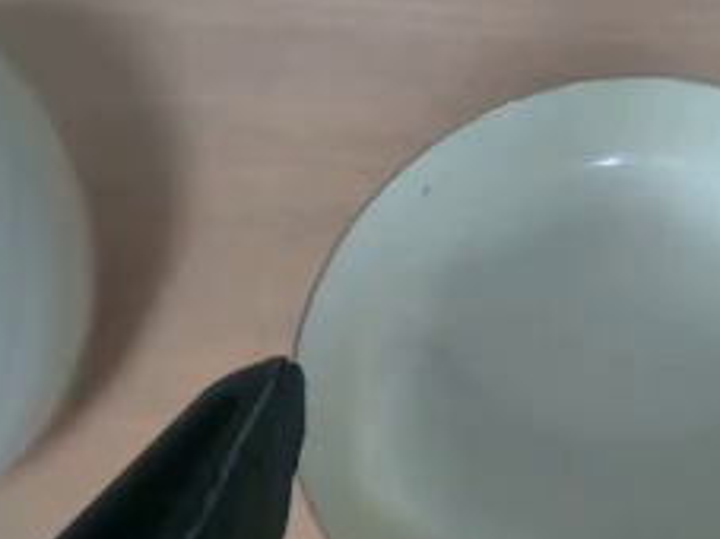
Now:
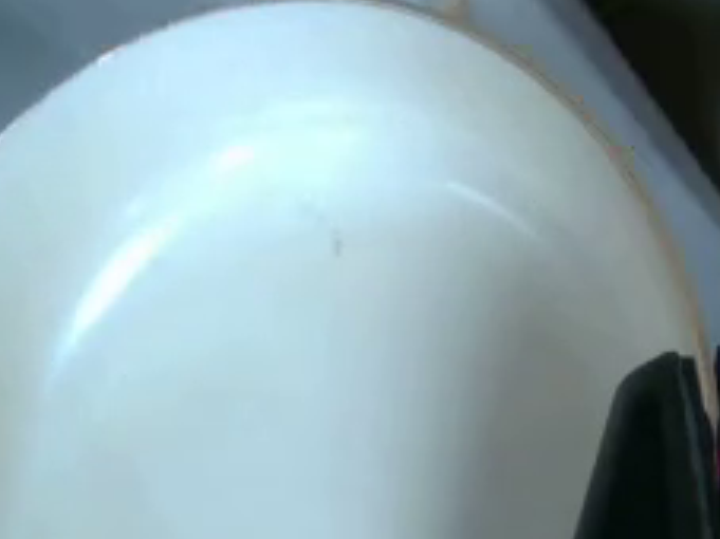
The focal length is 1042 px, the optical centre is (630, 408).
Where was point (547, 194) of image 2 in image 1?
moved
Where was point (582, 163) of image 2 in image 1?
moved
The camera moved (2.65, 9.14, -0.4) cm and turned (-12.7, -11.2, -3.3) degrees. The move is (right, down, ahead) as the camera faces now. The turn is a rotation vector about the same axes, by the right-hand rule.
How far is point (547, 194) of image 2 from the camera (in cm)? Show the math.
In image 1: it moved, so can't triangulate
Depth ≈ 16.4 cm
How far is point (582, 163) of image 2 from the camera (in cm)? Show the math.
In image 1: it moved, so can't triangulate
Depth ≈ 15.5 cm
